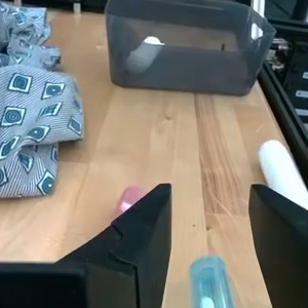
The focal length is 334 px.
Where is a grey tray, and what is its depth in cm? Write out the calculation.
Position in the image: (185, 66)
Opposite edges: (107, 37), (267, 49)
Span in pixels = √((267 - 107)² + (49 - 37)²) = 160 px
Actual span ≈ 16.5 cm
Depth = focal length · actual span / span in pixels = 334 · 16.5 / 160 = 34.4 cm
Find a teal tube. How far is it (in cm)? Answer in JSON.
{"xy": [205, 287], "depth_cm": 17.7}
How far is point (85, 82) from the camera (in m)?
0.368
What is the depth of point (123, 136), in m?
0.299
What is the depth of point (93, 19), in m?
0.541
